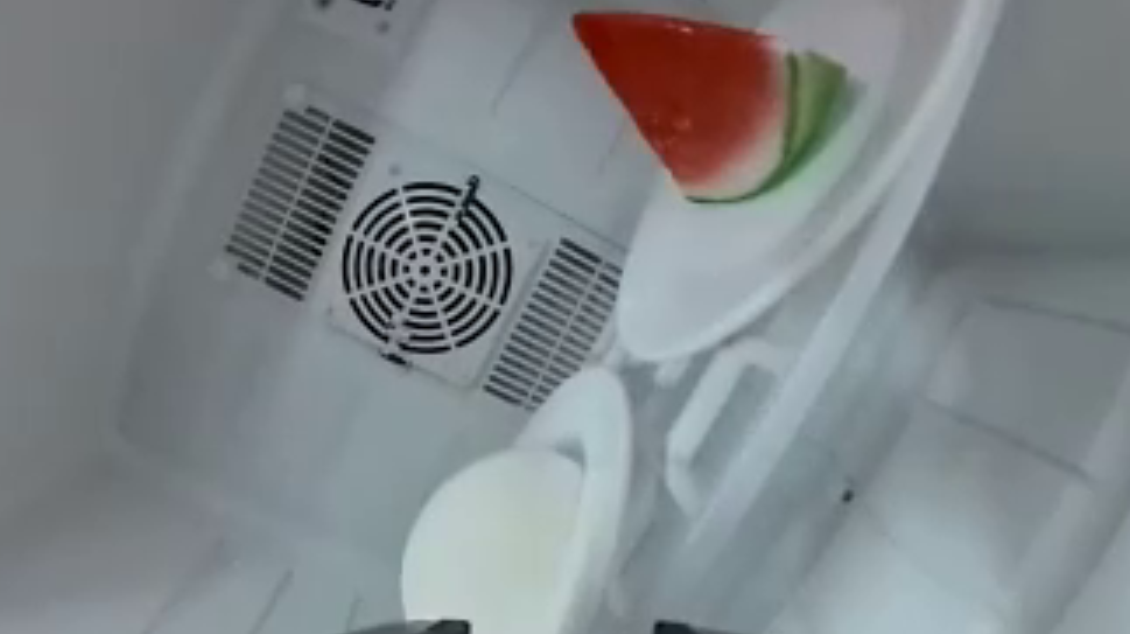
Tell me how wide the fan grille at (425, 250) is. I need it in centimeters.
About 8.3 centimeters.
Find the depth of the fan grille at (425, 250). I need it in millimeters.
242 millimeters or so.
